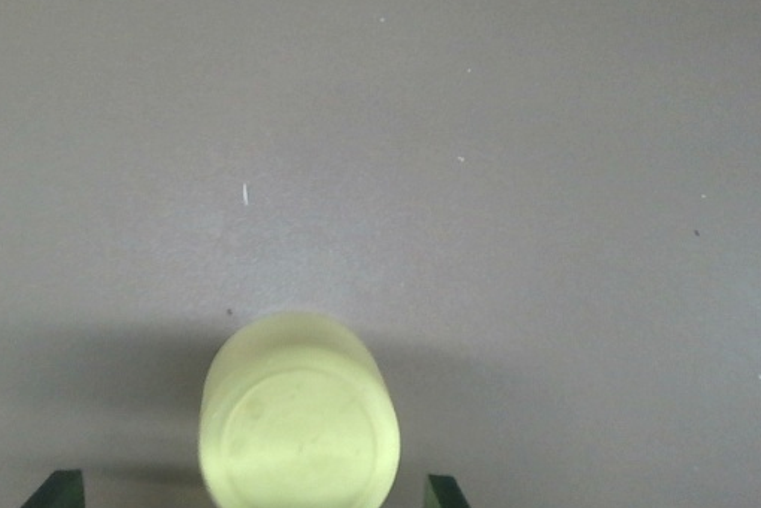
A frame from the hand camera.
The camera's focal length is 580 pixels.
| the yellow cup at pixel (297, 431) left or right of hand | right |
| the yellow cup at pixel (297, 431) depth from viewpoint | 15.9 centimeters |
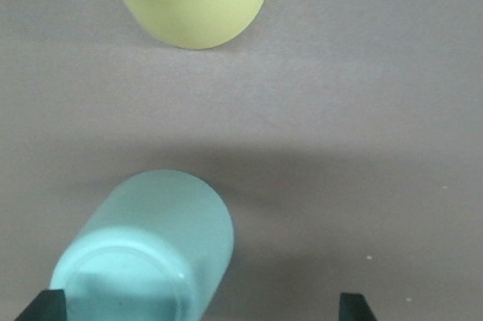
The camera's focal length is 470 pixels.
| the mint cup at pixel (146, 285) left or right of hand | left |
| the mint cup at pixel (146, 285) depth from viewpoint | 15.7 centimeters |
